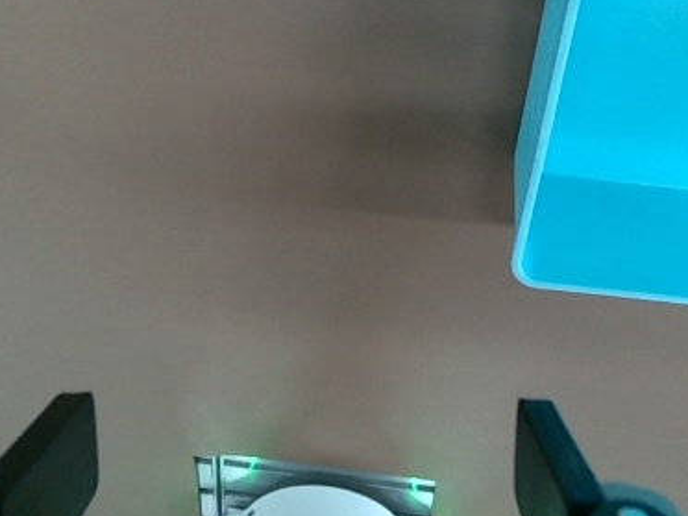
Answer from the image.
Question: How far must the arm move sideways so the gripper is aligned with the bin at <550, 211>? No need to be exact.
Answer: right 0.12m

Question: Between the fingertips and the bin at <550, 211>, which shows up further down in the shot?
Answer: the fingertips

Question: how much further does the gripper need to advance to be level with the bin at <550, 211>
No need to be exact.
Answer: 0.23m

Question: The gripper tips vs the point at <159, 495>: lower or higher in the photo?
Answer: higher

